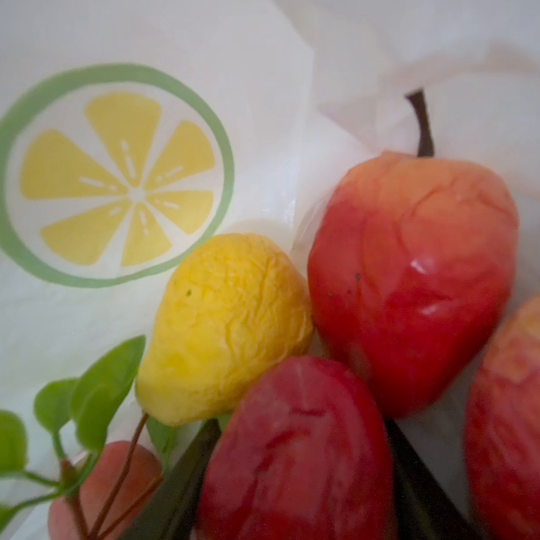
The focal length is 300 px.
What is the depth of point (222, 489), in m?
0.06
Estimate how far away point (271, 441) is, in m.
0.07
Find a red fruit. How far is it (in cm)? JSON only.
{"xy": [300, 464], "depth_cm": 6.1}
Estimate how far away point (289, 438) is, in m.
0.06
